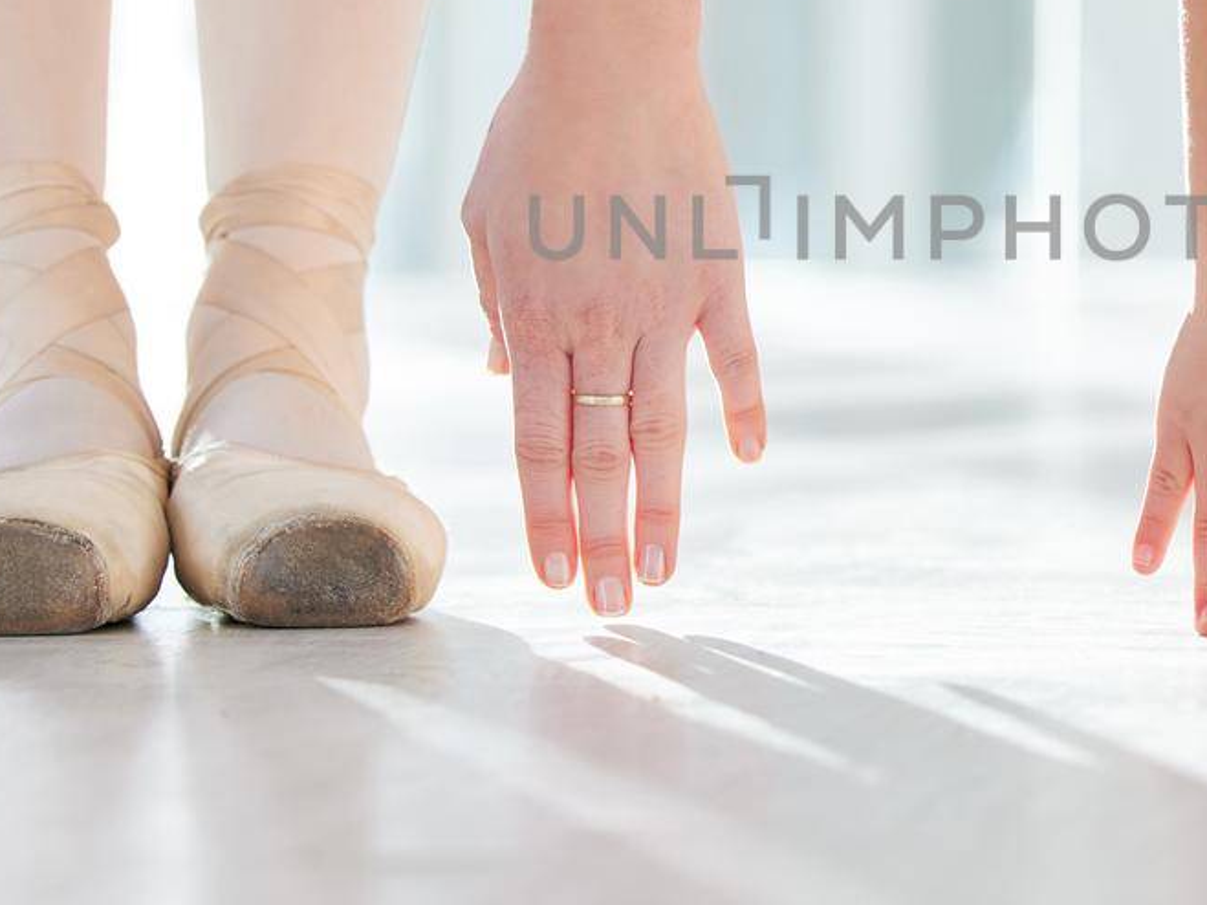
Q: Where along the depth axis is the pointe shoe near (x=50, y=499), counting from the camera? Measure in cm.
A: ~120 centimeters
